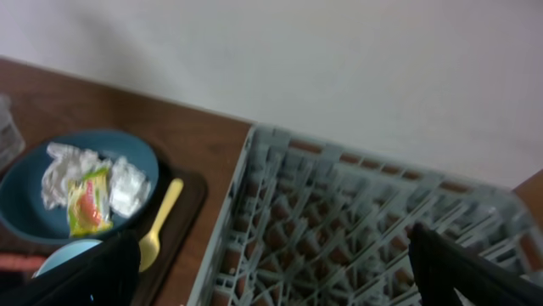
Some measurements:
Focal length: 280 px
The brown serving tray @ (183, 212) sideways from the fingers: how far? Use inches. Leave out the unit. Use signs: + is right. -5.5
From the tips of the fingers, how far forward along the approach axis is the brown serving tray? Use inches. Leave out the unit. 11.5
